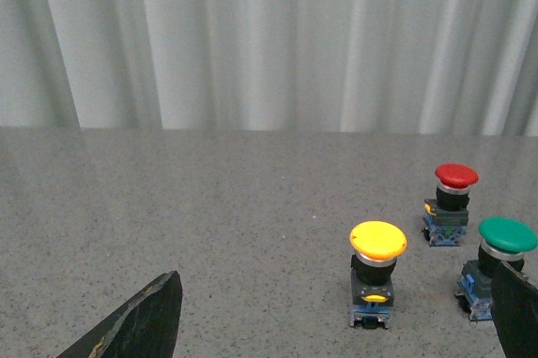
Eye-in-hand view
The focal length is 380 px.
To move the yellow button near (377, 240) toward the frame edge it is already nearest, should the wrist yaw right or left?
Left.
Looking at a see-through print of this image from the printed side, is the green button near (509, 235) to the right or left of the yellow button near (377, 240)?
Right.
From the camera's view, to sweep the green button near (509, 235) away from the gripper, do you sweep to the left?
No.
Is the gripper's right side, from the camera's view, the side facing the red button near (457, 176)?
Yes.
